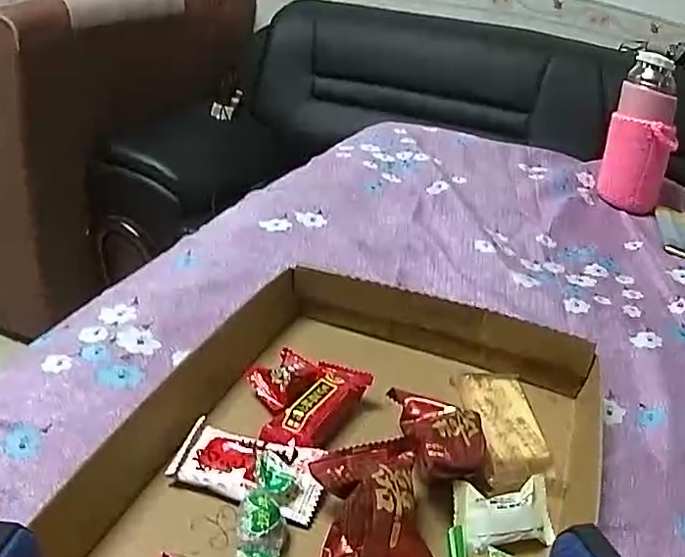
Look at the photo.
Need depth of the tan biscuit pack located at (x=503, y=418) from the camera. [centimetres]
about 31.9 centimetres
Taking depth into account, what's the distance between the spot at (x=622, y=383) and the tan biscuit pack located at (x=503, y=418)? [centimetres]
about 11.4 centimetres
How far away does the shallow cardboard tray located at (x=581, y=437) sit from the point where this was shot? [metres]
about 0.305 metres
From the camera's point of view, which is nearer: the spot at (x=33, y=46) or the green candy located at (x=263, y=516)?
the green candy located at (x=263, y=516)
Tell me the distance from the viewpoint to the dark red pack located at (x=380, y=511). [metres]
about 0.228 metres
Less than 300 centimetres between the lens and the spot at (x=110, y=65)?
yes
